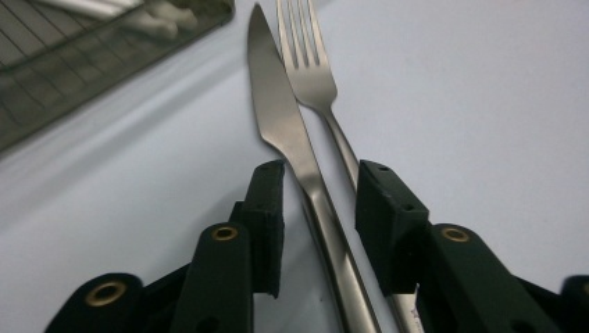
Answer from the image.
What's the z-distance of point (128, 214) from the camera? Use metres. Its depth is about 0.12 m.
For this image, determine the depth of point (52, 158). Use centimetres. That's 13 cm.
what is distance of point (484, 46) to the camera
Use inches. Maybe 7 in.
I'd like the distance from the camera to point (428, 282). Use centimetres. That's 7 cm.
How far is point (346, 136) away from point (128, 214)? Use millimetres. Straight line: 101 mm.
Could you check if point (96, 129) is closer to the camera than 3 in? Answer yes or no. No
